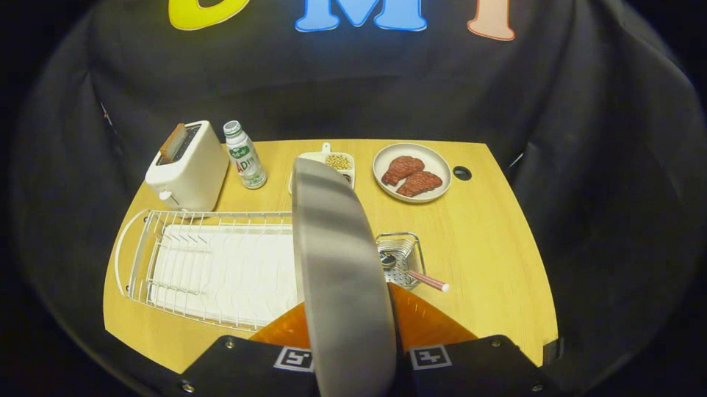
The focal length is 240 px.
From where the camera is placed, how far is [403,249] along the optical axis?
0.439 m

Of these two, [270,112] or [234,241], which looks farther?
[270,112]

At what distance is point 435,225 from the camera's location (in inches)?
20.09

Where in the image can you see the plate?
(342, 286)

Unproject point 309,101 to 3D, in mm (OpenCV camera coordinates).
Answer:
(-133, -328, 653)

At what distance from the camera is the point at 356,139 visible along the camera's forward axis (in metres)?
0.711

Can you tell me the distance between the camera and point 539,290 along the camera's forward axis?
1.247 feet

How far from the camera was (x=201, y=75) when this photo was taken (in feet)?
1.659

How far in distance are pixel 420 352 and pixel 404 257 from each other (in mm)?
394

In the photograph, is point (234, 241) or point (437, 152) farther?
point (437, 152)

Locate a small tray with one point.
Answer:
[334,161]

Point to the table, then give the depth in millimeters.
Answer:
[484, 242], 476 millimeters

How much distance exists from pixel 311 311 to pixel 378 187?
527 mm

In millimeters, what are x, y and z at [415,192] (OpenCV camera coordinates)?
(145, -15, 550)

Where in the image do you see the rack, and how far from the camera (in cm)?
(213,264), 42.1 cm

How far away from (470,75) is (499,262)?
615 millimetres

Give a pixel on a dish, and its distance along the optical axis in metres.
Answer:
(412, 172), 0.588 metres

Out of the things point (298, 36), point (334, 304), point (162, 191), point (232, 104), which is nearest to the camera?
point (334, 304)

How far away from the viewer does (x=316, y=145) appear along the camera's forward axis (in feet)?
2.266

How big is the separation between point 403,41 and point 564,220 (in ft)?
3.018

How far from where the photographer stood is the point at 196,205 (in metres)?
0.464

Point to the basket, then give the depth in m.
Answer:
(403, 258), 0.443 m

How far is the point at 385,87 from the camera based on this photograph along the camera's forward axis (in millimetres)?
630
